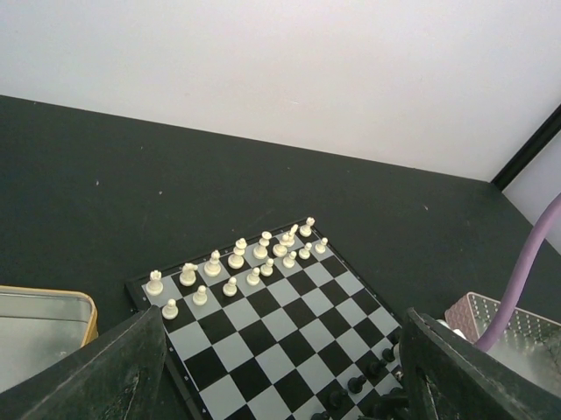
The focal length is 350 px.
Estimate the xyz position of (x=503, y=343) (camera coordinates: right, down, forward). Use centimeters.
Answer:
(32.1, 18.9, 49.1)

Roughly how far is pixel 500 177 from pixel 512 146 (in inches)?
3.68

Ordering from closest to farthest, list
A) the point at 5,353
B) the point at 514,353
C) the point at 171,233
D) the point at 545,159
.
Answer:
the point at 5,353 < the point at 171,233 < the point at 514,353 < the point at 545,159

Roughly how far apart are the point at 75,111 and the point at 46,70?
0.076 metres

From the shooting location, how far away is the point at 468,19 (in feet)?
2.039

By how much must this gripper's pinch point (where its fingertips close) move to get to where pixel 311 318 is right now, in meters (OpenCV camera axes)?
(0.035, 0.092, 0.310)

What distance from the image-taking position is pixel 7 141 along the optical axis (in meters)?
0.488

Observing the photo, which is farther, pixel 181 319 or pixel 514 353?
pixel 514 353

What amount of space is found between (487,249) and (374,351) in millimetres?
405

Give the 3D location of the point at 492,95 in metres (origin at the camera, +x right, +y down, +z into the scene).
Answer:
(0.465, -0.259, 0.750)

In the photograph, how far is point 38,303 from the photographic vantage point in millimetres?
306

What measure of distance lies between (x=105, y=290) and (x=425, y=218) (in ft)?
1.866

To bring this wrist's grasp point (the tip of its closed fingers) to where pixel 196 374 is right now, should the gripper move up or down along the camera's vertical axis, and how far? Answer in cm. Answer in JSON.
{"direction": "down", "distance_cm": 12.0}

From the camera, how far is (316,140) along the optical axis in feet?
2.473

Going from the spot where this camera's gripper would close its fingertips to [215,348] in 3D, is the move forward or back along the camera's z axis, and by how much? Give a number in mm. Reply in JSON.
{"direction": "forward", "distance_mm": 250}

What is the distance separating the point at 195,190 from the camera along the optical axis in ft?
1.741

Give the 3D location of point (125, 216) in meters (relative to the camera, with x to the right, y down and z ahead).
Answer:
(-0.206, 0.005, 0.452)

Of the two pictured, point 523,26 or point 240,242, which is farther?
point 523,26

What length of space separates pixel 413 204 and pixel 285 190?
0.281 metres

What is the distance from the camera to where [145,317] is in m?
0.086

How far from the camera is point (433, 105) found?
742 mm

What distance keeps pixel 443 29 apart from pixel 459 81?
0.422 feet

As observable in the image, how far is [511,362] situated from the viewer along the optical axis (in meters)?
0.468

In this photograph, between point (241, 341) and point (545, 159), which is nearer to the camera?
point (241, 341)

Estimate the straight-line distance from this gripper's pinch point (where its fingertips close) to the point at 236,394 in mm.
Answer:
267

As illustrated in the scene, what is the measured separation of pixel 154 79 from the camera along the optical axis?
0.605 m

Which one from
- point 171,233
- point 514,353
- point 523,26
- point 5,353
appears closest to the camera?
point 5,353
